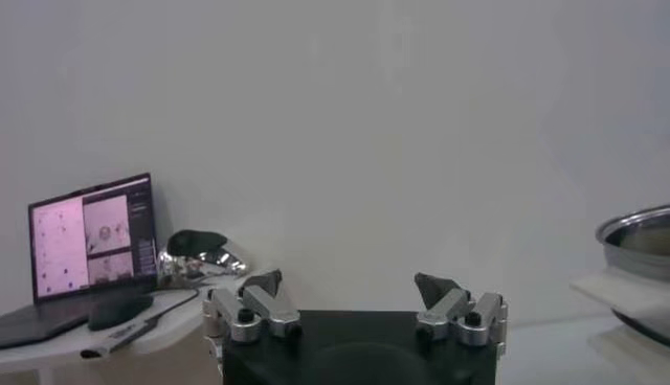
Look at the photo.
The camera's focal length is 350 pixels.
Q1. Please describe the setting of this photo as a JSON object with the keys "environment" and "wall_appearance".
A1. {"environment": "indoors", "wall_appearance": "plain, light grey"}

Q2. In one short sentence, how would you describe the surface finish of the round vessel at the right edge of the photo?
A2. Its rim has a shiny, metallic finish.

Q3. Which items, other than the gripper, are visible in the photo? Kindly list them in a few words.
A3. Laptop, dark mouse-like object, cable, crinkled silvery item, metal-rimmed round vessel.

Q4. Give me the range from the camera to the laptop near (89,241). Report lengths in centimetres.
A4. 79.6

